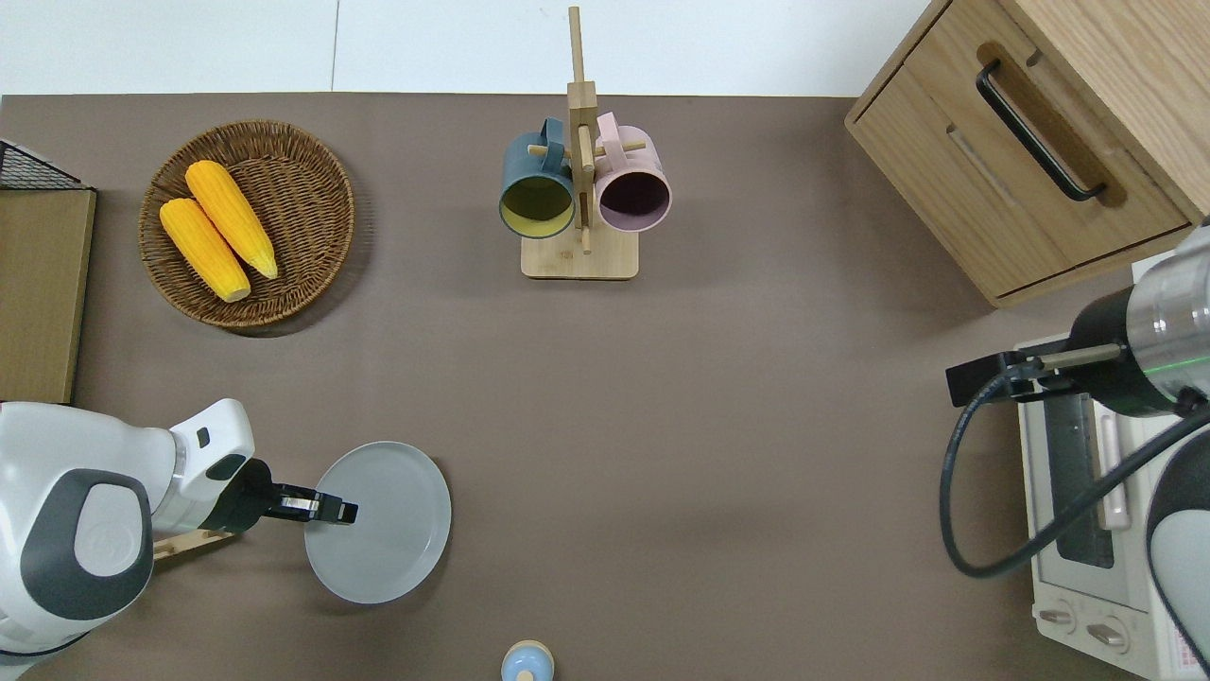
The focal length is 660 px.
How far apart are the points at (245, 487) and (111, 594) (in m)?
0.159
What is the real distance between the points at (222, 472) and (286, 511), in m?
0.096
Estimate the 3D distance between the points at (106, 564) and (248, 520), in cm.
16.1
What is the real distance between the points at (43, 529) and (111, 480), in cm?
5.3
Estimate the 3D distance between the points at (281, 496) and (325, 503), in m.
0.043
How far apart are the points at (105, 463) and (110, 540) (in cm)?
6.9
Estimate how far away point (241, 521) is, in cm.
62.7
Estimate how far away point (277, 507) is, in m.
0.650
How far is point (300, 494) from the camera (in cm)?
67.2
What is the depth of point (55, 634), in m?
0.458
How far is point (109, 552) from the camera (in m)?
0.474
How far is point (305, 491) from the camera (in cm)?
69.7
